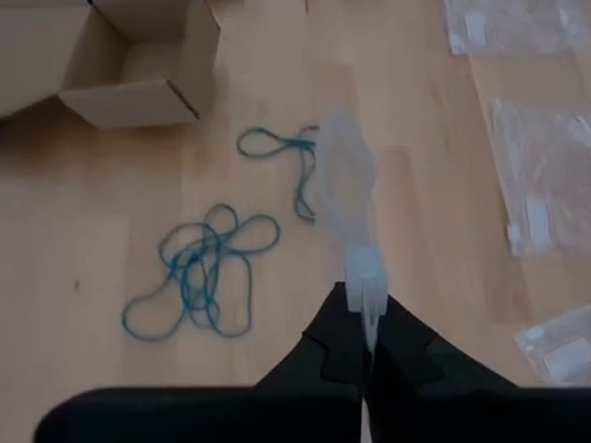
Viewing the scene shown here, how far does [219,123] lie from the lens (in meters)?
0.401

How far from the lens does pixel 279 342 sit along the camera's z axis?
0.334 meters

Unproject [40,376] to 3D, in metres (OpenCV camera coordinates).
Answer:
(-0.190, 0.116, 0.320)

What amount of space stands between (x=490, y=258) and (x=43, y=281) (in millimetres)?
378

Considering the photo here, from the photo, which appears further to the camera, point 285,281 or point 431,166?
point 431,166

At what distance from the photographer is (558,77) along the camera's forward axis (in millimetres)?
439

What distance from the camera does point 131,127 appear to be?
0.395 m

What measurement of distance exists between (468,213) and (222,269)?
0.228 m

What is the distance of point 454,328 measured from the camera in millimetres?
341

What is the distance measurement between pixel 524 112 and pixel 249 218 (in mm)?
306

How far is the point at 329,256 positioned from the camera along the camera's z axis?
1.180ft

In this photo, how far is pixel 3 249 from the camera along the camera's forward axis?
35.2cm

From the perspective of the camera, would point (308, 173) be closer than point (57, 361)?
No

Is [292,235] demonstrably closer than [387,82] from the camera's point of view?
Yes

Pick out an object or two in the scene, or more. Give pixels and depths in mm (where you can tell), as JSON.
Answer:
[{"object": "bag", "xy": [346, 185]}, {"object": "open cardboard box", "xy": [102, 57], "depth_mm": 391}]

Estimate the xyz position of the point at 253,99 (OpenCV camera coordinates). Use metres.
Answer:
(-0.040, -0.119, 0.412)

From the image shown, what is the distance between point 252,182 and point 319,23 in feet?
0.664

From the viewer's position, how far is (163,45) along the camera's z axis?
42.9cm
